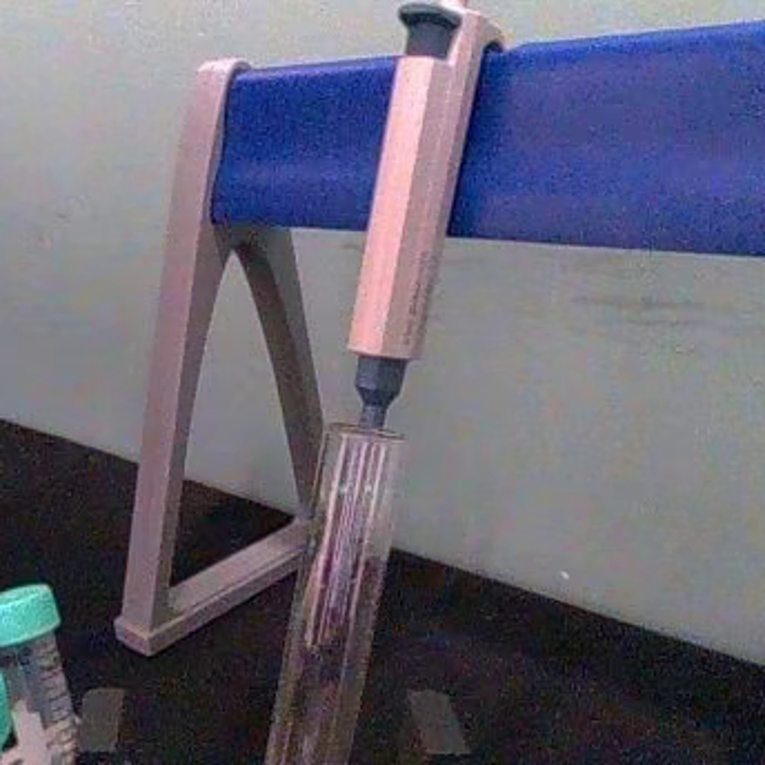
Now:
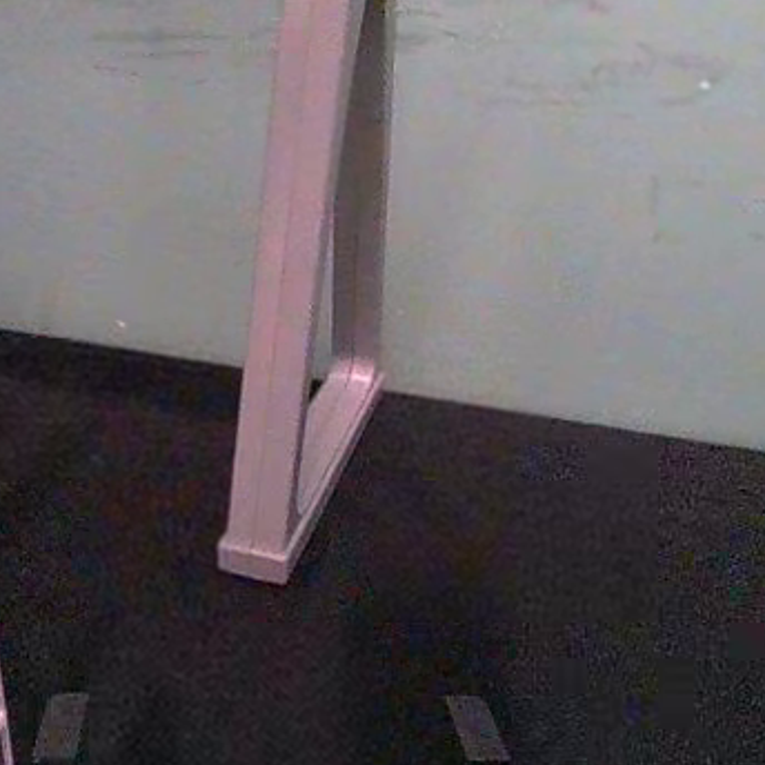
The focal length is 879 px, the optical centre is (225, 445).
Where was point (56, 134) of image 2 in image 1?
[517, 386]
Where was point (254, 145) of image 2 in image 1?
[749, 419]
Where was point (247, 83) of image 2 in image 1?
[748, 356]
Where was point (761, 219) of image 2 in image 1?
out of view
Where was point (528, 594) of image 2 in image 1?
out of view
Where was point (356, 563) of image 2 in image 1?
out of view
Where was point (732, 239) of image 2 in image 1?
out of view
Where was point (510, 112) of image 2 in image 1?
out of view
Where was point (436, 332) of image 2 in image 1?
out of view
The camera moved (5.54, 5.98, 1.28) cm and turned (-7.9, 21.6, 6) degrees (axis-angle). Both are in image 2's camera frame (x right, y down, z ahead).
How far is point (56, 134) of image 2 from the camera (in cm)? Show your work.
Match in image 1: (517, 386)
Lens distortion: small
With the camera's turn undone = (517, 386) rotated by (7.9, -21.6, -6) degrees = (164, 255)
Disparity in y = 255 - 134 = 121 px
Pixels from centre = 255 - 445 = -190 px
Depth = (focal length · move down - pixels from centre · move ahead) / disparity = (879 · 5.98 - (-190) · 1.28) / 121 = (5256.42 - (-243.2)) / 121 = 5499.62 / 121 = 45.5 cm
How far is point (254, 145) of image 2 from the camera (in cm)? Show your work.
Match in image 1: (749, 419)
Lens distortion: small
With the camera's turn undone = (749, 419) rotated by (7.9, -21.6, -6) degrees = (362, 274)
Disparity in y = 274 - 145 = 129 px
Pixels from centre = 274 - 445 = -171 px
Depth = (focal length · move down - pixels from centre · move ahead) / disparity = (879 · 5.98 - (-171) · 1.28) / 129 = (5256.42 - (-218.88)) / 129 = 5475.3 / 129 = 42.4 cm
